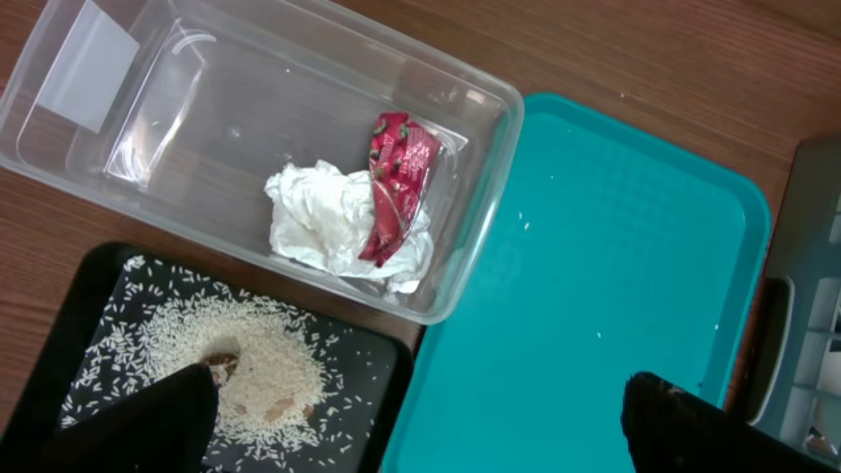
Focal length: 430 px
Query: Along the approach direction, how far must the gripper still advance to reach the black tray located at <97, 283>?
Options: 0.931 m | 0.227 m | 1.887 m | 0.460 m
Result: 0.227 m
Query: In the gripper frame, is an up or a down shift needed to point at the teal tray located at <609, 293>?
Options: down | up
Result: down
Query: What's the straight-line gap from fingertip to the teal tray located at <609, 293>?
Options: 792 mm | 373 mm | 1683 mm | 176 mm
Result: 373 mm
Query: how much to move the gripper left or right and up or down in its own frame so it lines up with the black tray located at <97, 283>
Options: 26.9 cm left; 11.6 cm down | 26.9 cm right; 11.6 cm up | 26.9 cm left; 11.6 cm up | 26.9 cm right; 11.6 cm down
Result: 26.9 cm left; 11.6 cm down
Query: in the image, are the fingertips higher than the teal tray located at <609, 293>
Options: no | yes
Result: no
